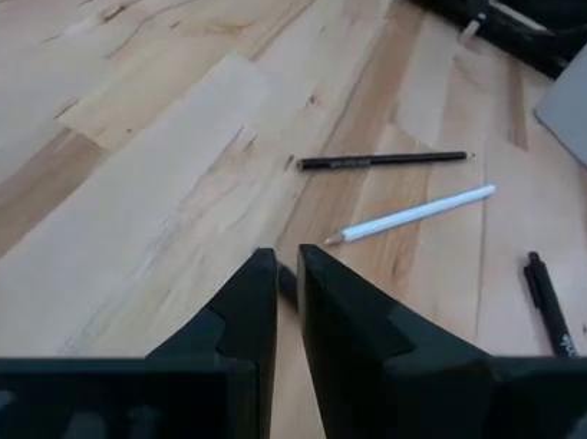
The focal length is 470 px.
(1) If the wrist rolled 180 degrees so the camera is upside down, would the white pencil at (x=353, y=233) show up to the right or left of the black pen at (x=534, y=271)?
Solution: Right
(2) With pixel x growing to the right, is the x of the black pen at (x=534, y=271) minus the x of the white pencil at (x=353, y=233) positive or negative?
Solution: Positive
